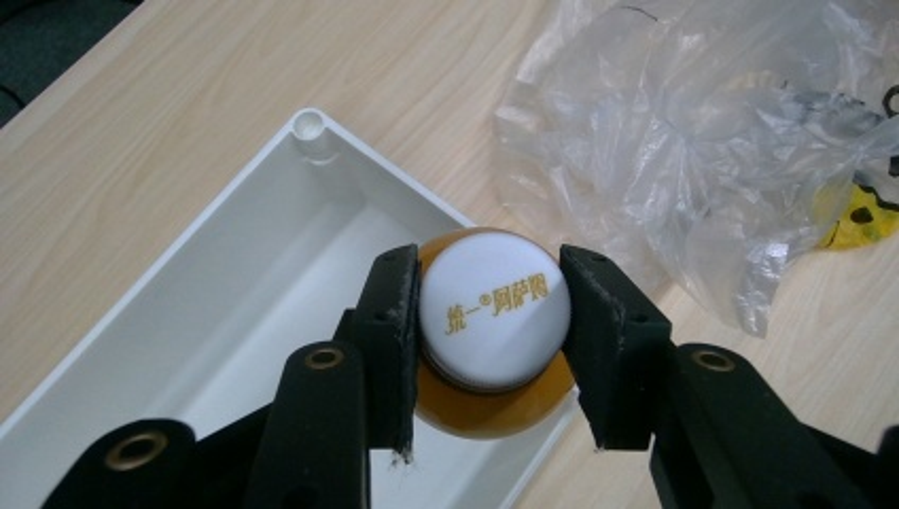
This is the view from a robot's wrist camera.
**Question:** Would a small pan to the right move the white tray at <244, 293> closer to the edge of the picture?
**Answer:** yes

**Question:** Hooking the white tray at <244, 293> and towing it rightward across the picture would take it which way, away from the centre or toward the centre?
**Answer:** toward the centre

